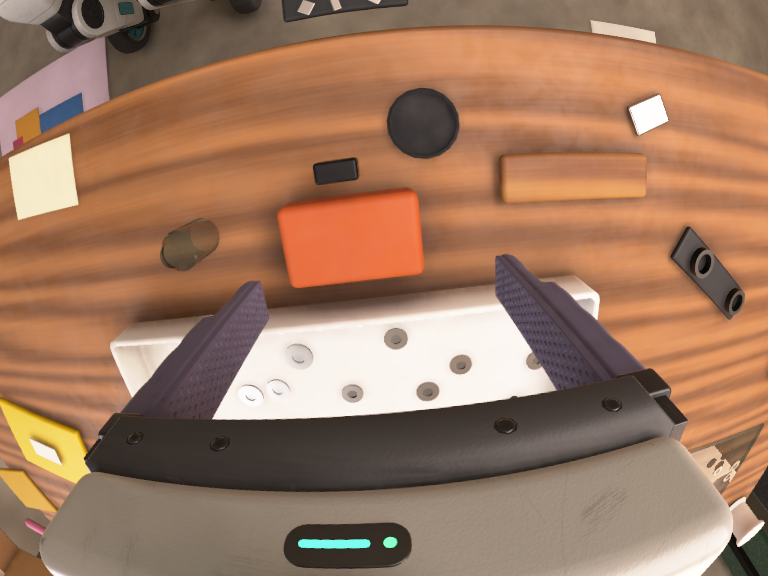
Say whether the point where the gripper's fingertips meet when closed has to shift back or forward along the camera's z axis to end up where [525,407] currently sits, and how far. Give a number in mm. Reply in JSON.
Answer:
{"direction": "back", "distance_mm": 135}

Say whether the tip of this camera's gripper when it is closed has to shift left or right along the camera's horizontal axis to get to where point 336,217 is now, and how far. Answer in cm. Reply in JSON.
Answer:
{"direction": "left", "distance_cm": 3.9}

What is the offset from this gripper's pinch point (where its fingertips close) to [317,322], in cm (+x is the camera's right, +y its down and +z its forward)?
(-6.0, 3.3, 15.1)

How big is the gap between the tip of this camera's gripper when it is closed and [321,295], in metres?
0.207

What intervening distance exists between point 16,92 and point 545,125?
6.078 feet

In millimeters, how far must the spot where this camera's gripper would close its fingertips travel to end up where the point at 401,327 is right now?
211

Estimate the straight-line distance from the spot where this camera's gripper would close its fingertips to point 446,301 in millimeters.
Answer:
174

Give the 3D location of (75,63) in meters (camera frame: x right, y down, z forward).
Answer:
(-1.108, -0.806, 0.893)

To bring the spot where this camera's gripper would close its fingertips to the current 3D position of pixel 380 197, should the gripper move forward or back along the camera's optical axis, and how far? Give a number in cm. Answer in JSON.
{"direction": "forward", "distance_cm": 12.3}

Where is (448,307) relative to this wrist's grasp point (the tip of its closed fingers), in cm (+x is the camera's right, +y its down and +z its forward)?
(6.4, 1.8, 14.9)

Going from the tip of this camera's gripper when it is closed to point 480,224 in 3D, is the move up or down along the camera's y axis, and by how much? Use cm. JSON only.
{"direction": "up", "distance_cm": 6.4}

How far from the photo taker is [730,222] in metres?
0.373

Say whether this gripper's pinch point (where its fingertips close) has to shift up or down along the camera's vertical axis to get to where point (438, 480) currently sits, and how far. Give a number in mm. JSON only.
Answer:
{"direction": "down", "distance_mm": 33}

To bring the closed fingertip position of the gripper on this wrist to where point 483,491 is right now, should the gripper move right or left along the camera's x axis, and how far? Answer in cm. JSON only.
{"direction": "right", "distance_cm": 1.9}

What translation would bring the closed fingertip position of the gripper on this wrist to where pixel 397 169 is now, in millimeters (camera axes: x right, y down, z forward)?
(16, -114, 150)

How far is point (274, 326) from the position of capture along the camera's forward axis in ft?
1.185

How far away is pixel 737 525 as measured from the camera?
60.3cm

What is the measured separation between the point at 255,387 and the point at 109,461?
0.396 m

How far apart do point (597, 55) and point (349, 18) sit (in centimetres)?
87.7

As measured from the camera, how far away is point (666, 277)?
1.317 ft
